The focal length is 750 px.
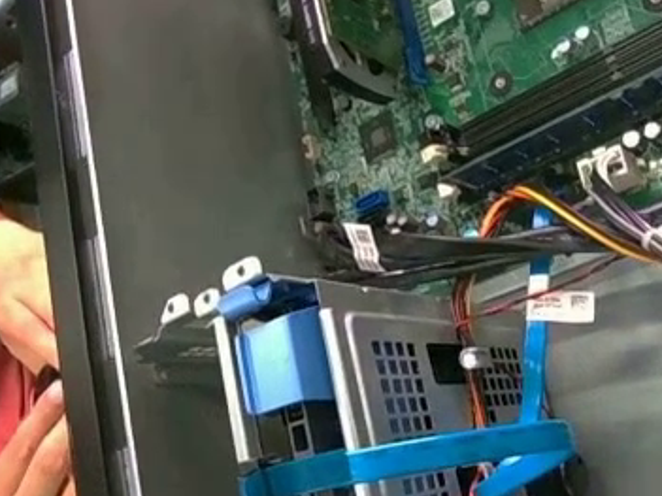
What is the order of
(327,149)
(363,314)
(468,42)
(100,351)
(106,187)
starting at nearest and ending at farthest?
(363,314) → (100,351) → (106,187) → (468,42) → (327,149)

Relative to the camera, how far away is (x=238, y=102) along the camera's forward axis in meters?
0.39

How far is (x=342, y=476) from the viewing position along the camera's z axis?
16.7 cm

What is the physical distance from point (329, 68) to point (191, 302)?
0.430ft

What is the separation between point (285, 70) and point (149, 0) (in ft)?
0.32

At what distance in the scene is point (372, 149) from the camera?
1.298 feet

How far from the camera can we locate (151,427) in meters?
0.29

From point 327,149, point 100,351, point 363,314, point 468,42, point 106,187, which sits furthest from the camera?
point 327,149

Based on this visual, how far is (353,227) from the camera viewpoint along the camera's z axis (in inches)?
11.76

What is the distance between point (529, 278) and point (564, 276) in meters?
0.03

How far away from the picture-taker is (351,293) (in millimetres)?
247

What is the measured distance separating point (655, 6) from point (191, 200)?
209 millimetres

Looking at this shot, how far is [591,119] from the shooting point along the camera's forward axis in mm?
297

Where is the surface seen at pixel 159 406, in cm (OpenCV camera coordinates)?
(-6.7, 6.2, 29.6)

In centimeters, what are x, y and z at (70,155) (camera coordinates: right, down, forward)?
(-9.5, -3.3, 29.1)

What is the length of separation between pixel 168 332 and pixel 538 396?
0.14 meters

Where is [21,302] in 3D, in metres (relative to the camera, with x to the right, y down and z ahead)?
(-0.212, 0.039, 0.537)

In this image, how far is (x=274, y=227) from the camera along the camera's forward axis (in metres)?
0.38

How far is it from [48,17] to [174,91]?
0.197 ft

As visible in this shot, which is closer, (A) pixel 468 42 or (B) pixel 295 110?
(A) pixel 468 42

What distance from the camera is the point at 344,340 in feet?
0.76

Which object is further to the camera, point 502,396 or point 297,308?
point 502,396
